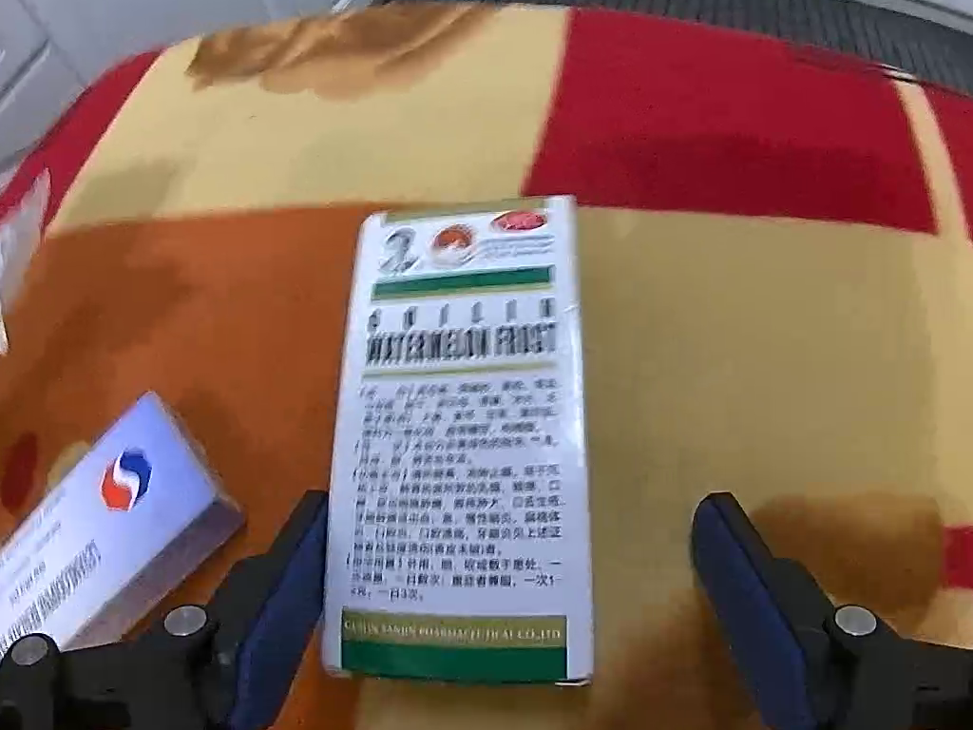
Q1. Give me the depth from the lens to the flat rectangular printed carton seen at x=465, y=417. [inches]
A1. The camera is 4.4 inches from the flat rectangular printed carton seen at x=465, y=417.

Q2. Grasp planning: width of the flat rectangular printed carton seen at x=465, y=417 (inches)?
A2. I'd say 2.0 inches.

